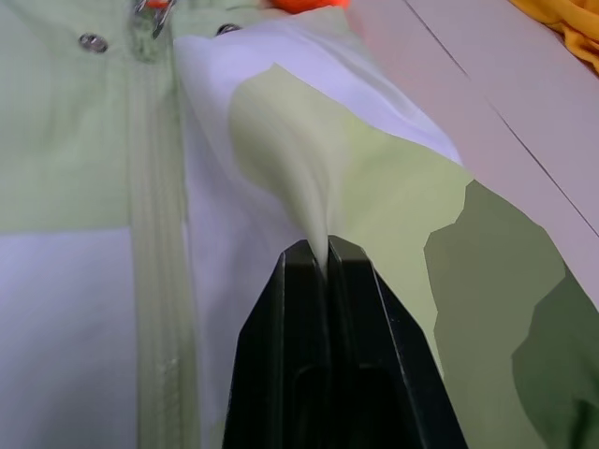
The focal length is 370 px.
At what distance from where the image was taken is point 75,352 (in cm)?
9.8

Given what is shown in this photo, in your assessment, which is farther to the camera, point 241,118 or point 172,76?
point 172,76

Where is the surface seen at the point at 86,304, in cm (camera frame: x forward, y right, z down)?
(10.5, -6.0, 2.3)

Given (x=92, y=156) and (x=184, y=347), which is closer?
(x=184, y=347)

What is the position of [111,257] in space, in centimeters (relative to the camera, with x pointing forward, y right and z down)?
(11.5, -5.7, 1.1)

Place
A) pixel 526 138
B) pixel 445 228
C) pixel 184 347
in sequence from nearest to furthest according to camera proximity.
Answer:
1. pixel 184 347
2. pixel 445 228
3. pixel 526 138

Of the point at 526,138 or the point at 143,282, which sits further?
the point at 526,138

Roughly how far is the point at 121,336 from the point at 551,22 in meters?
0.44

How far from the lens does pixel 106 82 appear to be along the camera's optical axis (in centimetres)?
14.8

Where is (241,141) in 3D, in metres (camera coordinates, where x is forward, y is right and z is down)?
(0.111, -0.016, -0.025)

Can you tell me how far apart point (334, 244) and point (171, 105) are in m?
0.10

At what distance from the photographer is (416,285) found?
0.11 metres

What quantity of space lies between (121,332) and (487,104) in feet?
0.87

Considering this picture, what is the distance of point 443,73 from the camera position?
0.27 metres

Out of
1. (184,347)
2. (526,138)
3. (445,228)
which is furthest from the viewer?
(526,138)

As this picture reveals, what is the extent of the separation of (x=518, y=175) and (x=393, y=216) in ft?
0.47

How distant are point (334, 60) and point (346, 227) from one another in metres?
0.08

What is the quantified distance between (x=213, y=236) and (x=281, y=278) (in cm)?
4.6

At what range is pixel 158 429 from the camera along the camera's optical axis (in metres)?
0.09

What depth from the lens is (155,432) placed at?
0.09m

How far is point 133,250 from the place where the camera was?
116 millimetres

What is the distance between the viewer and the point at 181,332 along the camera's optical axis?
9.9cm

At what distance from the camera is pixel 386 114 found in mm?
147
